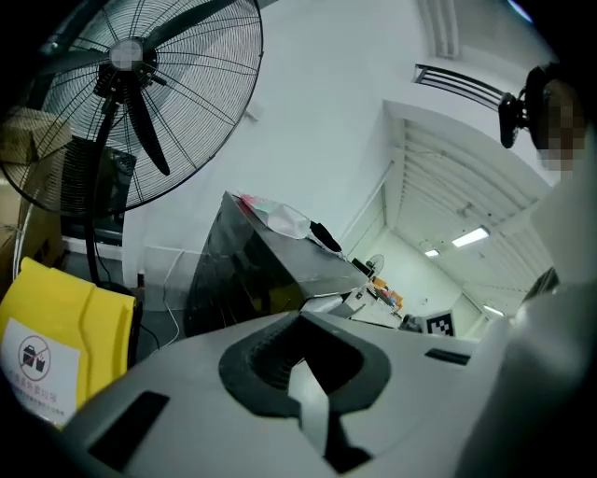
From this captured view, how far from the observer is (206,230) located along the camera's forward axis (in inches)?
30.76

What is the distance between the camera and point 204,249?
0.519 m

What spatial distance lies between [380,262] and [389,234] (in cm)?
241.3

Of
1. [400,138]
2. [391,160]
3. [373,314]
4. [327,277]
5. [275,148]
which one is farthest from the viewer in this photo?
[373,314]

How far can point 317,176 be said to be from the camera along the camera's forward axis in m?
1.116

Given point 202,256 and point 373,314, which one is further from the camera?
point 373,314

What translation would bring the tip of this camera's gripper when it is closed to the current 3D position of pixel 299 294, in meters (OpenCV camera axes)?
(-0.003, 0.030, 0.104)

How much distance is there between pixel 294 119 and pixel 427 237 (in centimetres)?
500.4

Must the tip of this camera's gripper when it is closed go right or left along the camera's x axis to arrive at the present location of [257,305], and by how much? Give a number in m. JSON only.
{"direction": "left", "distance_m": 0.086}

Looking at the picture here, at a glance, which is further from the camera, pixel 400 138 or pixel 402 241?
pixel 402 241

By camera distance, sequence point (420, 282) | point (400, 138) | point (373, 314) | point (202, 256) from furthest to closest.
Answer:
point (420, 282) > point (373, 314) > point (400, 138) > point (202, 256)

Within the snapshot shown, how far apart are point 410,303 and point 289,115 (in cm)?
615.5

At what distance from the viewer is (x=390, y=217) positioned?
4191mm

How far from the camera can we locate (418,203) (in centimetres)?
264.2

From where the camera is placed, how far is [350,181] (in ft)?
4.806

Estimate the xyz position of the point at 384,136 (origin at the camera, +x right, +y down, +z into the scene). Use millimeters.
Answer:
(1100, -1314, 1344)

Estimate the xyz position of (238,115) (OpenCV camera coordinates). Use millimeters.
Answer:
(-202, -440, 370)

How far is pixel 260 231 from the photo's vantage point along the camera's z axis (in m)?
0.323

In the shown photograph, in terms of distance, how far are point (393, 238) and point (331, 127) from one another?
17.203 feet

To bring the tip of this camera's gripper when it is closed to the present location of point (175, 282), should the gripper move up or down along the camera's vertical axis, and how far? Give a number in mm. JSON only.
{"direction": "down", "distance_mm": 154}

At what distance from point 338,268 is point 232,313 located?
0.347 meters

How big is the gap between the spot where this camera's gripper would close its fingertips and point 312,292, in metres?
0.112

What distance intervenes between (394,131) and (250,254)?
2.294 metres

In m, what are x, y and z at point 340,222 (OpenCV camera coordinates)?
(0.623, -0.271, 1.914)

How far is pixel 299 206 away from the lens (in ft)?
3.936

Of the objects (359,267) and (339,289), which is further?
(359,267)

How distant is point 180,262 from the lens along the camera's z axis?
1.800 feet
